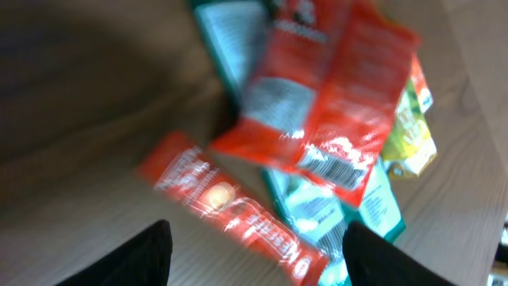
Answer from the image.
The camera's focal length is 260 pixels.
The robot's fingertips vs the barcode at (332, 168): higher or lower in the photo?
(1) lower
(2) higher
(1)
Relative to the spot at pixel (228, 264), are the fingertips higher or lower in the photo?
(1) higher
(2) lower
(1)
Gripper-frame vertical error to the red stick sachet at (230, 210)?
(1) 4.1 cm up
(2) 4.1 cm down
(2)
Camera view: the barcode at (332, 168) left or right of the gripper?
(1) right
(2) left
(1)
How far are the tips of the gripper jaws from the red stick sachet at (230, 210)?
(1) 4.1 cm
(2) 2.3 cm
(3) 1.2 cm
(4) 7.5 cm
(4)
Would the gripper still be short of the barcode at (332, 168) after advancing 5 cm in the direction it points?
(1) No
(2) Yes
(2)
